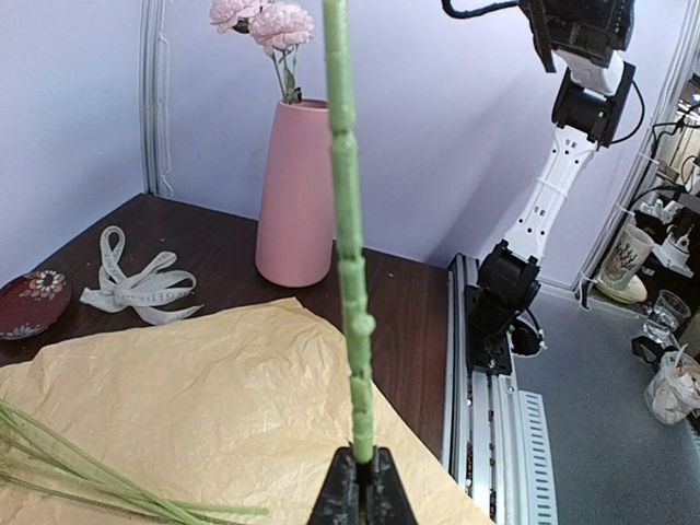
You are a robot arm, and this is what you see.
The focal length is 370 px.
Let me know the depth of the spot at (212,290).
52.5 cm.

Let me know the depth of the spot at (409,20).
51.7 cm.

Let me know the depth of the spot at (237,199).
77.9 cm.

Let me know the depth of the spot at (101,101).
53.9 cm.

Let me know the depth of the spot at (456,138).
61.7 cm.

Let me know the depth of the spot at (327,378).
40.8 cm.

